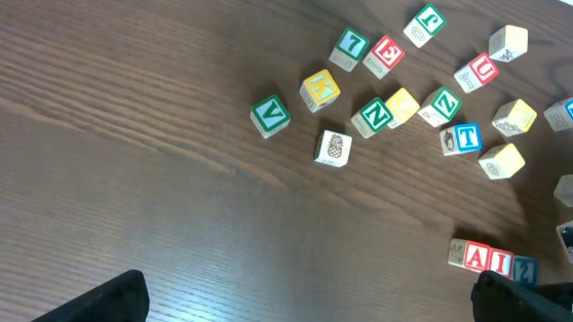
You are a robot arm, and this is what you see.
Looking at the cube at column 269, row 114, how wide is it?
roughly 37mm
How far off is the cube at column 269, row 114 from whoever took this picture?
roughly 336mm
